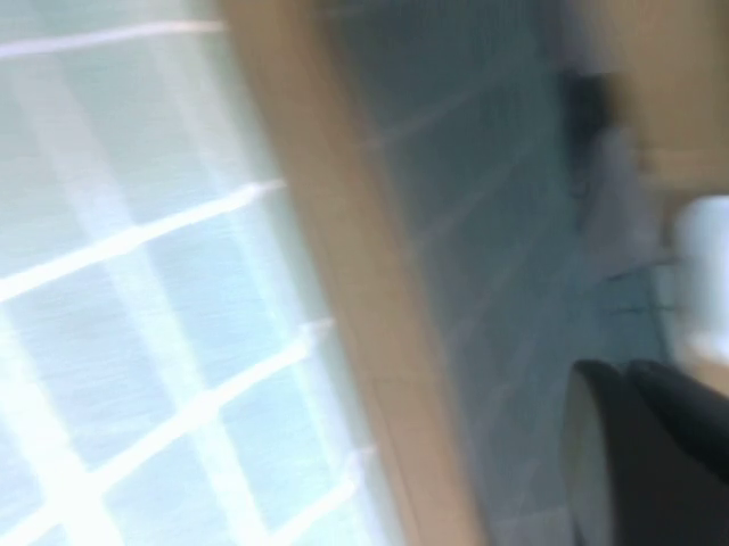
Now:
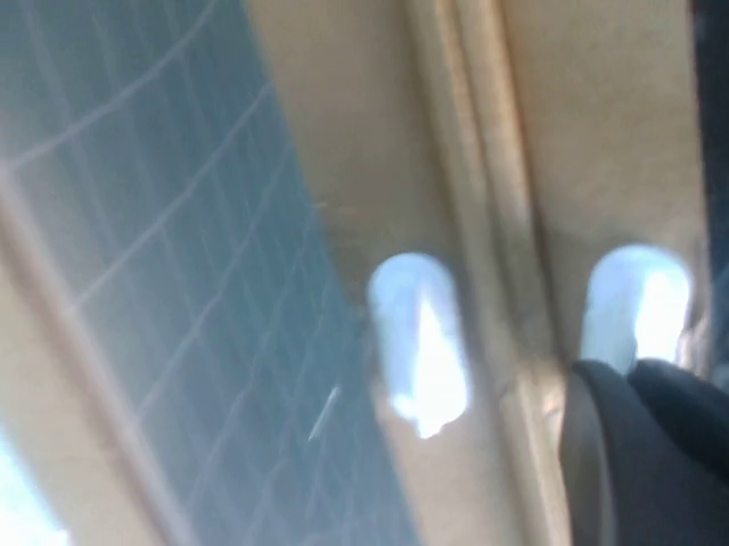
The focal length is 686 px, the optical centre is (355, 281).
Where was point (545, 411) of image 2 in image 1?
out of view
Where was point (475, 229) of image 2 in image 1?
out of view
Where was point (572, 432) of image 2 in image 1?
on the gripper
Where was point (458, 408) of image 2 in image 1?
out of view
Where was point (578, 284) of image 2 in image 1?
out of view
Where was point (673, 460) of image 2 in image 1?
on the gripper
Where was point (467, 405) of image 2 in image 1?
out of view
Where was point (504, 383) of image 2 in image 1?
out of view
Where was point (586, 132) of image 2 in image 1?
out of view
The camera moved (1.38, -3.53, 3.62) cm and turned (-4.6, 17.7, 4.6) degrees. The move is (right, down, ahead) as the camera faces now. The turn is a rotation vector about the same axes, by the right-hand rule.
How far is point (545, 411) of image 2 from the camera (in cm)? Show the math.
In image 1: out of view, so can't triangulate
Depth: about 14.6 cm
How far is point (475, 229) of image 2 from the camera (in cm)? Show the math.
In image 1: out of view, so can't triangulate
Depth: about 13.1 cm
